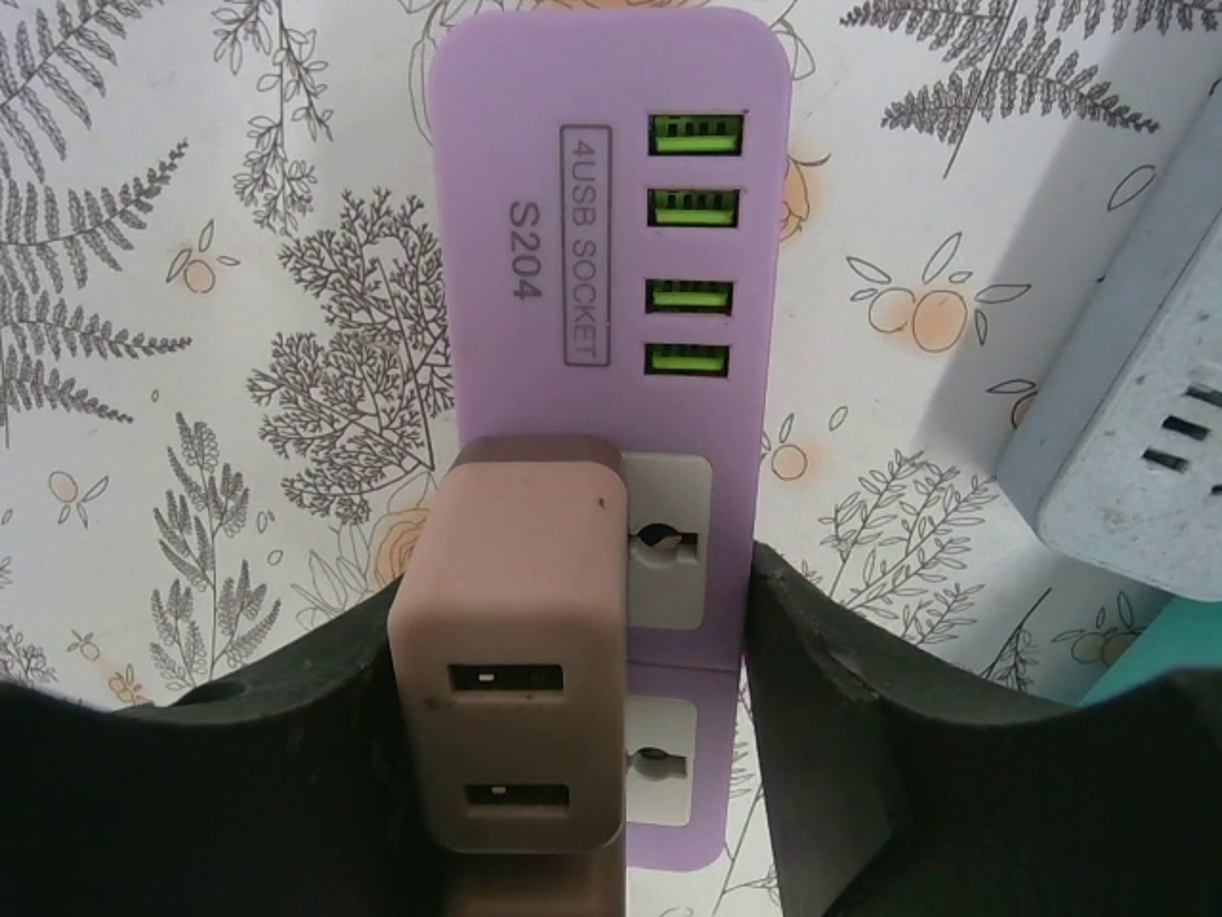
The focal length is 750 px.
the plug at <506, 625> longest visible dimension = 0.06 meters.
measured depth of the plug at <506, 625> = 0.08 meters.
